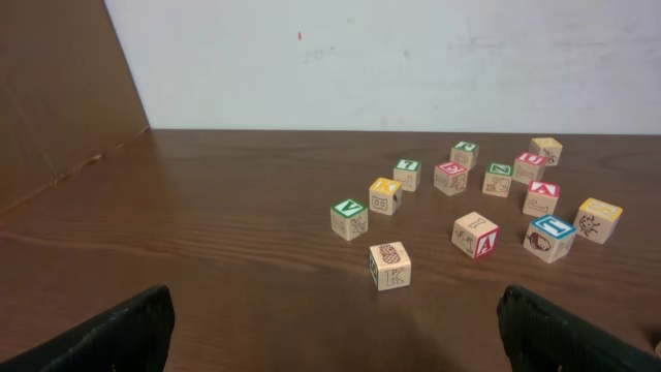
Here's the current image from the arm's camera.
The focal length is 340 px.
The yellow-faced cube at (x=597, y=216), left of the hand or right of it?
right
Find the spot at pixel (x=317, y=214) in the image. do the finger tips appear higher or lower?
lower
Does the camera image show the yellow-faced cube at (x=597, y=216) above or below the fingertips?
above
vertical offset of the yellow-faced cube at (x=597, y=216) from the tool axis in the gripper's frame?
down: 9.9cm
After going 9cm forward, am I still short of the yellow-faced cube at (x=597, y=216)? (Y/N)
Y
